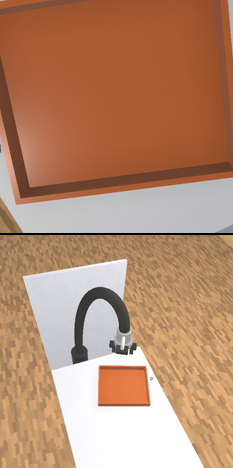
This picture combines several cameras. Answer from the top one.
**Please verify whether the lens is less than 620 mm from pixel (205, 207).**
yes

**If you measured straight from pixel (191, 133) to the tray at (111, 91) with a ruler, what would you get?**
102 mm

**Is the tray at (111, 91) in excess of 700 mm from the lens?**
no

**What's the depth of pixel (143, 45) in this frame?**
334 mm

**How far off is pixel (127, 15) from pixel (205, 207)?**
239 mm

**So how far away from us is pixel (2, 172) in this picture?**
377 mm

**Can you tell how far pixel (127, 15) is from the camera?**
330 mm

